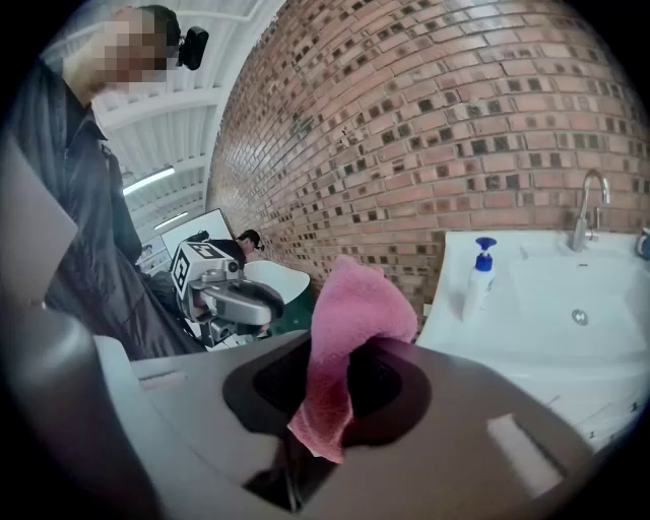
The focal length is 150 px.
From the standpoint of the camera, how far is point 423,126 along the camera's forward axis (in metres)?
0.39

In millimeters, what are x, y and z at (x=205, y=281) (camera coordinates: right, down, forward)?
(-171, 36, 182)

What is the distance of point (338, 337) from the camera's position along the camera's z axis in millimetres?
77

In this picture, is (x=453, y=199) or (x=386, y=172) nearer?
(x=453, y=199)

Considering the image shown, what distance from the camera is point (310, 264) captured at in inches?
52.68

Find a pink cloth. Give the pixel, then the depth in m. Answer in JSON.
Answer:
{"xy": [349, 315], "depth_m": 0.081}

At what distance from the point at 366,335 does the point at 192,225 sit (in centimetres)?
405.5

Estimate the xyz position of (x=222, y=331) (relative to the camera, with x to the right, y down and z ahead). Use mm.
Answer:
(-156, 113, 191)

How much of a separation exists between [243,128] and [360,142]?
1.25 m

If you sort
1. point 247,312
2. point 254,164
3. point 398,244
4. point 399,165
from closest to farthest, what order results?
point 247,312 → point 399,165 → point 398,244 → point 254,164

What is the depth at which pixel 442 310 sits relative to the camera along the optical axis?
1.373 feet

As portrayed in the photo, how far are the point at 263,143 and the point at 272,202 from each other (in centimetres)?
49.8

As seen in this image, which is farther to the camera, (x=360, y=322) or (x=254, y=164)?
(x=254, y=164)

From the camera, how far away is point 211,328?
184mm

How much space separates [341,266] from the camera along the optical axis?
0.321ft

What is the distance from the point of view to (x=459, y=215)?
452 mm

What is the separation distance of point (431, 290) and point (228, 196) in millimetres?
2847

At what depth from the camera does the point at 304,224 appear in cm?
112.5
